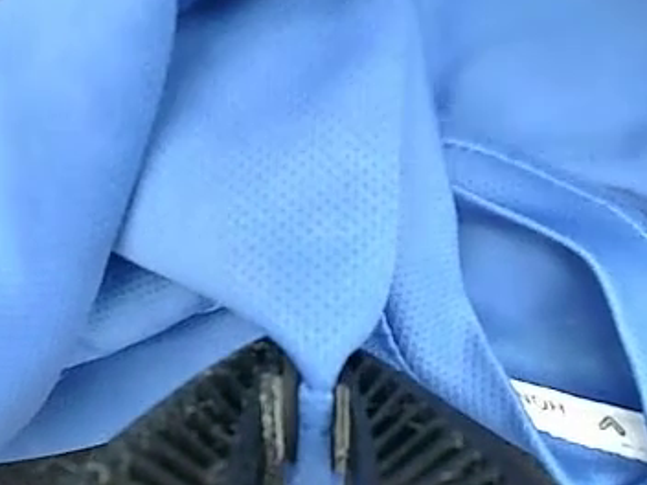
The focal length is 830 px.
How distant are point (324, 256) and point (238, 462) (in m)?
0.036

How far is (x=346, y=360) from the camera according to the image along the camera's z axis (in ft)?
0.415

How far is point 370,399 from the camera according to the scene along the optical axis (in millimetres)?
117

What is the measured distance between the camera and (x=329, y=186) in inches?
5.17

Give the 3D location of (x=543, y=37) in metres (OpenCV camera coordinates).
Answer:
(0.042, -0.039, 0.158)

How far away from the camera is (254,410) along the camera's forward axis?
0.117m

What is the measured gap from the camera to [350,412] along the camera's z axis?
0.387 feet

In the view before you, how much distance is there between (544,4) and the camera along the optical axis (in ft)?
0.513

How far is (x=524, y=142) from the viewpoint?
6.43 inches

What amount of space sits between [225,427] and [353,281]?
30 millimetres

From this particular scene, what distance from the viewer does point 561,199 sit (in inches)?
6.39

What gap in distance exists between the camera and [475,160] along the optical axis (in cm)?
16.0

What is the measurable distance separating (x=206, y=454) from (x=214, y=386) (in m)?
0.015

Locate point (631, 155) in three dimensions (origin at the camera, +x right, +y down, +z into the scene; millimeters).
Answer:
(61, -17, 165)

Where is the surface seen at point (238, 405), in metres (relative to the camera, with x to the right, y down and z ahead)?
(-0.012, 0.022, 0.116)
